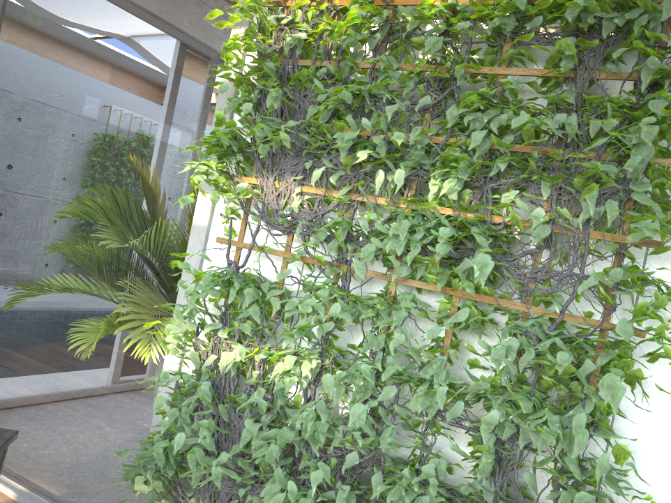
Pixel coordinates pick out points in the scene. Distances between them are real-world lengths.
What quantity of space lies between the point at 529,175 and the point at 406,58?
2.01ft

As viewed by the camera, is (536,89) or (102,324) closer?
(536,89)

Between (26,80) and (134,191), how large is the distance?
0.98 metres

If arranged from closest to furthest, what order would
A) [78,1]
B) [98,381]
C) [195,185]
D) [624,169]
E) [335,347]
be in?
[624,169]
[335,347]
[195,185]
[98,381]
[78,1]

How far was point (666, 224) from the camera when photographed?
148 cm

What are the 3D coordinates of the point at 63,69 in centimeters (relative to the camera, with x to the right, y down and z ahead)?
(-129, -86, 294)

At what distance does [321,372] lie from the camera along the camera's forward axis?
1.97m

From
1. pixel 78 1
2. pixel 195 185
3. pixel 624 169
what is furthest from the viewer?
pixel 78 1

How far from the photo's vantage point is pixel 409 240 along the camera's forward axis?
1.78 meters

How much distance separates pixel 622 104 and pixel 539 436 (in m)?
0.88

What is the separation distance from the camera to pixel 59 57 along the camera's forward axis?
296 cm

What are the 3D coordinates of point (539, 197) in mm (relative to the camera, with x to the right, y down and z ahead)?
(524, -138, 1580)

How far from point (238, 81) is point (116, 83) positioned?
2.93 feet

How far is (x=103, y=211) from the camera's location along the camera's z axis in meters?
2.72

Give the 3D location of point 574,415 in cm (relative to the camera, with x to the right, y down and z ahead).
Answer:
(60, 41, 154)

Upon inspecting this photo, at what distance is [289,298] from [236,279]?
0.19 m

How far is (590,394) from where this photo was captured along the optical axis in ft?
5.04

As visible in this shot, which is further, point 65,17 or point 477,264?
point 65,17

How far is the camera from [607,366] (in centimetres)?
159

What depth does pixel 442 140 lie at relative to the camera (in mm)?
1827

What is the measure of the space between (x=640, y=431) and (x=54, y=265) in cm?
245

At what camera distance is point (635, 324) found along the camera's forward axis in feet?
5.47

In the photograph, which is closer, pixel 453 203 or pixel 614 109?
pixel 614 109
